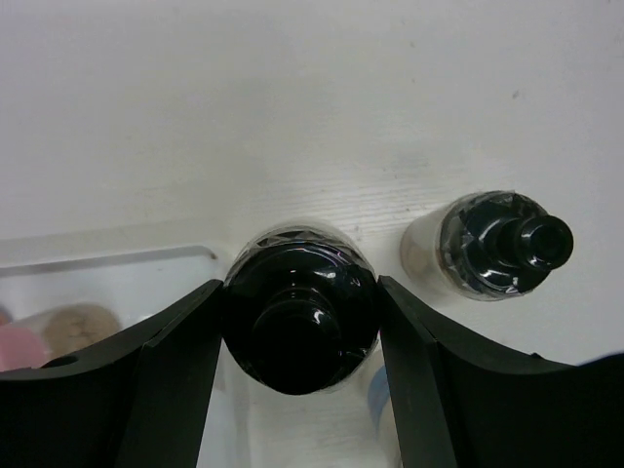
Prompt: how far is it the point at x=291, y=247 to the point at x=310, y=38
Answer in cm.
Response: ~25.6 cm

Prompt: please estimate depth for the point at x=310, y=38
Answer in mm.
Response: ~321 mm

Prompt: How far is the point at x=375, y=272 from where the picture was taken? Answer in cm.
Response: ~30.5 cm

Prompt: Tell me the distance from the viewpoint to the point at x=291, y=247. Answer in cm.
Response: ~13.0 cm

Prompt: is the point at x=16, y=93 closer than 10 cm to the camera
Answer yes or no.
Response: no

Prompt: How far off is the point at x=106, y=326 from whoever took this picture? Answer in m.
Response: ~0.293 m

